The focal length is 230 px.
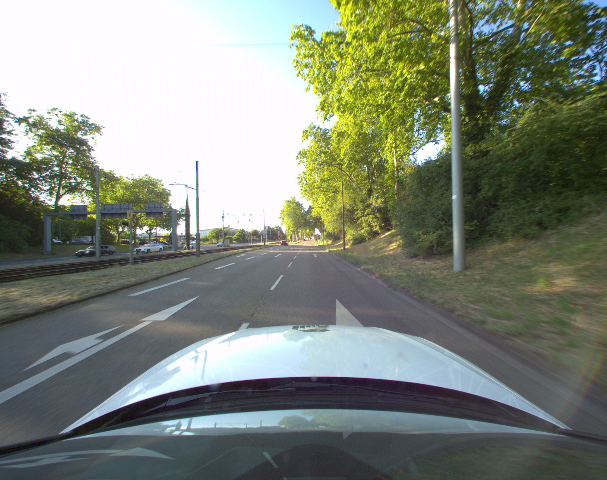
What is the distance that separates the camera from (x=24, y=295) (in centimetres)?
636

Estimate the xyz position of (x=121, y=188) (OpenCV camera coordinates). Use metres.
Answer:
(-38.23, -10.16, 46.54)

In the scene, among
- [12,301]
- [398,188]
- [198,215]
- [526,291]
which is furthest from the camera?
[198,215]

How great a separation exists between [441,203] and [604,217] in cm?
417

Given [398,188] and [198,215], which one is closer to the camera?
[398,188]

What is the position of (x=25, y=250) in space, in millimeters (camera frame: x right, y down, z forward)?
(-36564, 1578, 29463)

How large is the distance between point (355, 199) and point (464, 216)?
20.9m

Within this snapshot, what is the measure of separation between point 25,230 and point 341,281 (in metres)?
43.7

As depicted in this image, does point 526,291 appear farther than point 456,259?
No

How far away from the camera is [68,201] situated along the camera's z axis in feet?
134

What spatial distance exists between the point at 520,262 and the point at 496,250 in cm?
168

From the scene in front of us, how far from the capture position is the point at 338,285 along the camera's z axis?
304 inches

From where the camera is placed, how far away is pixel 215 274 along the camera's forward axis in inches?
432

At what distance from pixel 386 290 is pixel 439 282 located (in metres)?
1.57

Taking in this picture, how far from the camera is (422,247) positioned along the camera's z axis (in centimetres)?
1055

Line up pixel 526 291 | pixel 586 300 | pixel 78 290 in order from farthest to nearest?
pixel 78 290
pixel 526 291
pixel 586 300

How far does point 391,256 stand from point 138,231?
64.0m

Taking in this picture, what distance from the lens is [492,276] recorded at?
6.35 metres

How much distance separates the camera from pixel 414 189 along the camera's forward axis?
12245 millimetres

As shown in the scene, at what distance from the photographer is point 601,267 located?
473 centimetres

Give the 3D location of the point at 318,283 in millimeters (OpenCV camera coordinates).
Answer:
(376, 1578, 8193)

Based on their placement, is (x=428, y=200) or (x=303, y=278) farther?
(x=428, y=200)

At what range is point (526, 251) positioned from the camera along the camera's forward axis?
6948 millimetres
